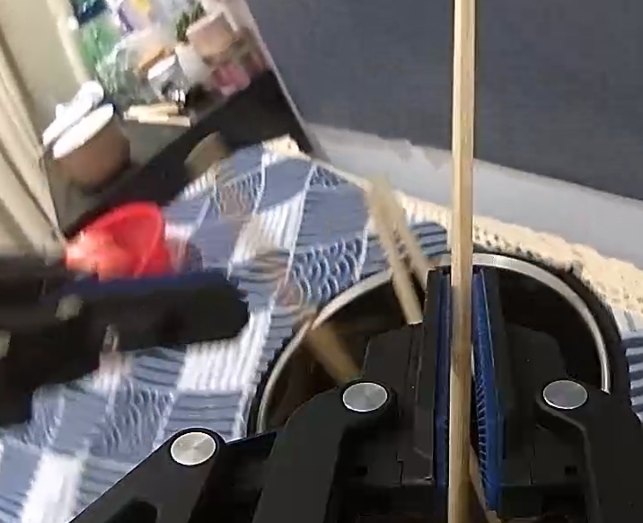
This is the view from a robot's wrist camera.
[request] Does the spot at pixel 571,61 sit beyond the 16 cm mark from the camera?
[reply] yes
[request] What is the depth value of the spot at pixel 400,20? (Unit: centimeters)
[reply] 41.3
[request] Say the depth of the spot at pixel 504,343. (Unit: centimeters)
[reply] 9.7
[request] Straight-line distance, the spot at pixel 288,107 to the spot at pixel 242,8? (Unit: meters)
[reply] 0.151
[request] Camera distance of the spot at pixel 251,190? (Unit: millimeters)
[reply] 615
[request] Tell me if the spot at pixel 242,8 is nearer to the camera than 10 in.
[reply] no
